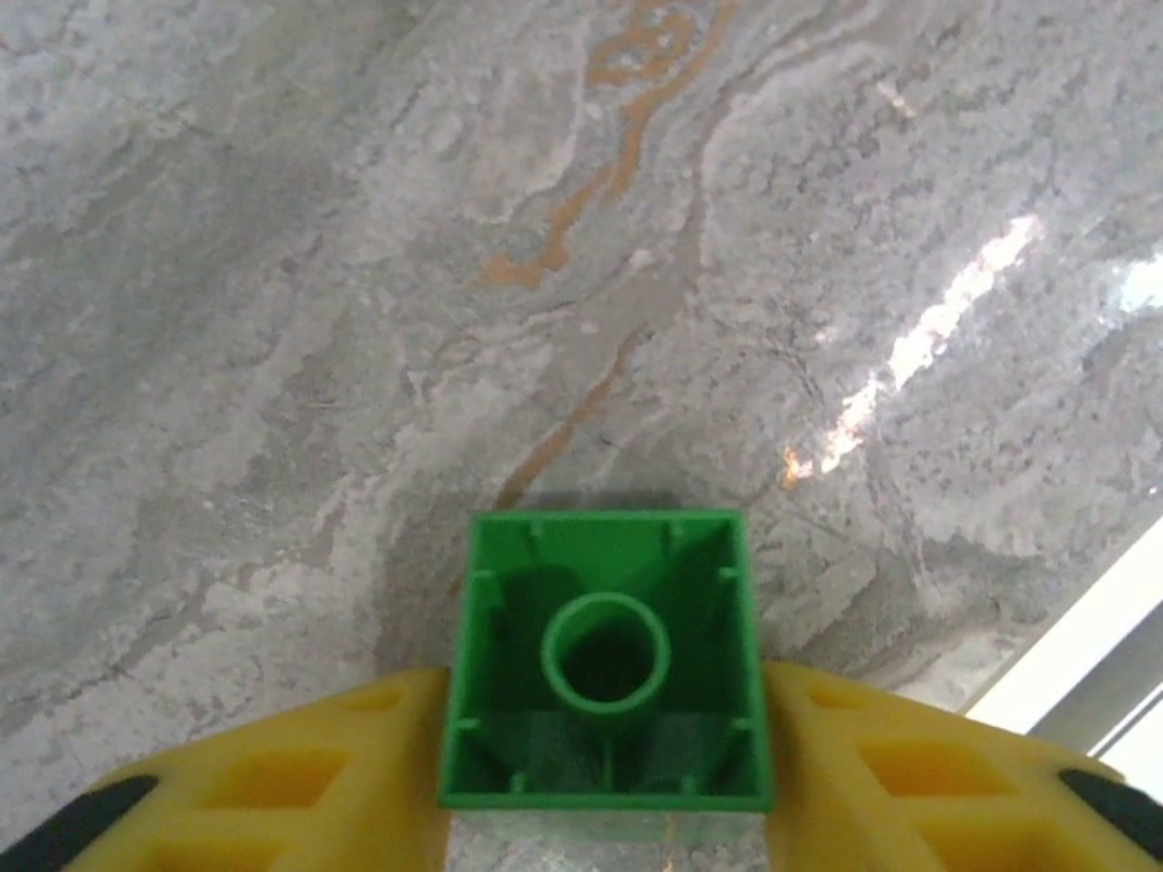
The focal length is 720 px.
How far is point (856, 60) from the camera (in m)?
0.08
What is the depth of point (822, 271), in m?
0.09
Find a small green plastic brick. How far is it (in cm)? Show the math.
Pixel: (615, 604)
Endpoints: (457, 661), (758, 661)
Span in pixels = 758 - 457 = 301 px
Real span ≈ 3.2 cm
Distance = focal length · real span / span in pixels = 720 · 3.2 / 301 = 7.7 cm
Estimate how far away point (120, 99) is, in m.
0.09
